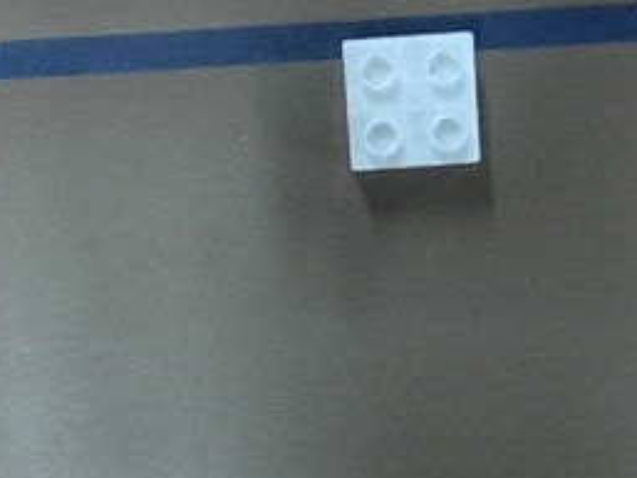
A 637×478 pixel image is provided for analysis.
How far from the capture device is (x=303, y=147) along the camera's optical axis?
30.2 centimetres

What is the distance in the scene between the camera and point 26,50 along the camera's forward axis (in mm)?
301

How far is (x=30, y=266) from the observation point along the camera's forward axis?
30.7 centimetres

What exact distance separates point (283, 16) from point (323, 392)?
0.100 meters

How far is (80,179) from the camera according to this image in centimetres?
30.4

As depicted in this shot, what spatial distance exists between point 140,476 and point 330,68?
0.121 metres

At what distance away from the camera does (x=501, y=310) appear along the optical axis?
304 millimetres

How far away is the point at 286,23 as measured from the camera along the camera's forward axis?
11.76 inches

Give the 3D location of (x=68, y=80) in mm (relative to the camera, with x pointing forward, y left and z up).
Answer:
(302, 65, 41)

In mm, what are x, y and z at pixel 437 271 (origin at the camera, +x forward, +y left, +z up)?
(304, -32, -9)

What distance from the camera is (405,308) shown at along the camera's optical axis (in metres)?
0.305

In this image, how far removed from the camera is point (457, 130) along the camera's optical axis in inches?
10.98

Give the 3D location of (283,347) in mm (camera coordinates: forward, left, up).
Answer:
(307, 9, -29)

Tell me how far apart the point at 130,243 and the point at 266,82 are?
0.056m

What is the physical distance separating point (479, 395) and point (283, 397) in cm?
5.3

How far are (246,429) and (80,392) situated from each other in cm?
4.6

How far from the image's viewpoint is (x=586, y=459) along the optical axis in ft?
1.009

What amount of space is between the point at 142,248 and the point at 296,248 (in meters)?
0.041
